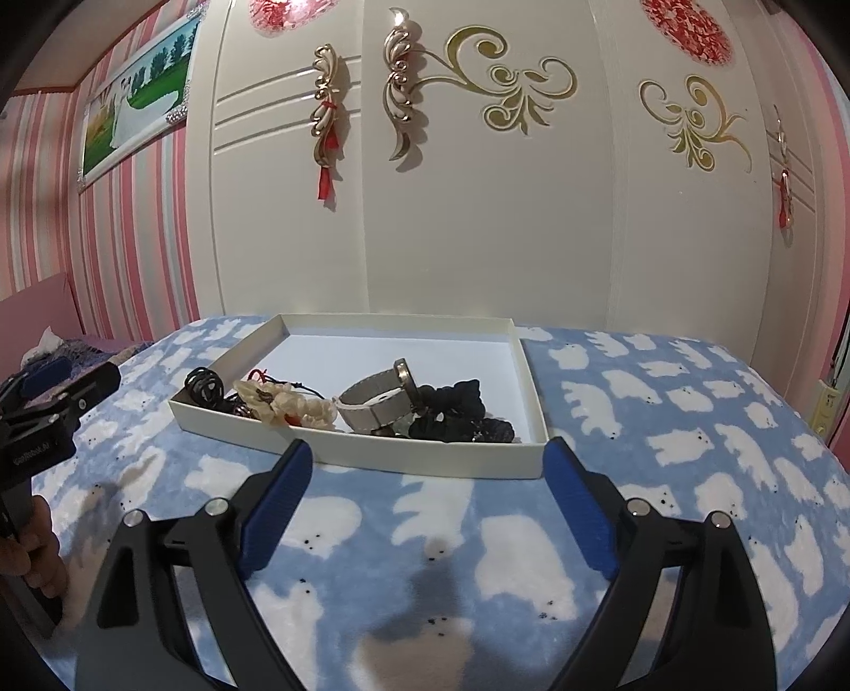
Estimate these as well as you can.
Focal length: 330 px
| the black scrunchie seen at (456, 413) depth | 232 millimeters |
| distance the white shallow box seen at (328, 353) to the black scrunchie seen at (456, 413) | 224 millimeters |
